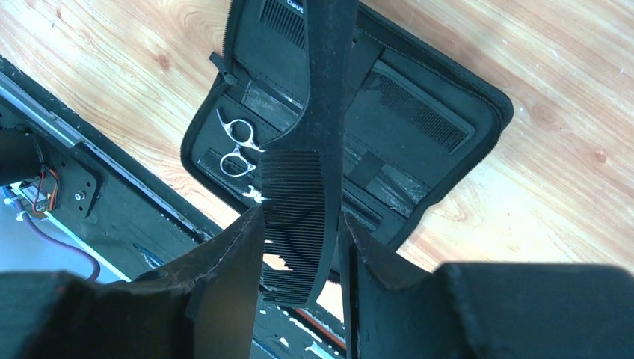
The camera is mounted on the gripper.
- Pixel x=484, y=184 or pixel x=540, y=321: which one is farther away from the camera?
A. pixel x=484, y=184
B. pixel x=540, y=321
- A.
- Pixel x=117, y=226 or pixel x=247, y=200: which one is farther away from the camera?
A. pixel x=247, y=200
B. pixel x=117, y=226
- B.
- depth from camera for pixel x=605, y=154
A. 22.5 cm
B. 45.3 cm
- A.
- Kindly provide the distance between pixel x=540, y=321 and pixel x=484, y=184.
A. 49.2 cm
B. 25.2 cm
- B.
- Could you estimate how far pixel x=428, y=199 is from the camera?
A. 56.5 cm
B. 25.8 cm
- B.
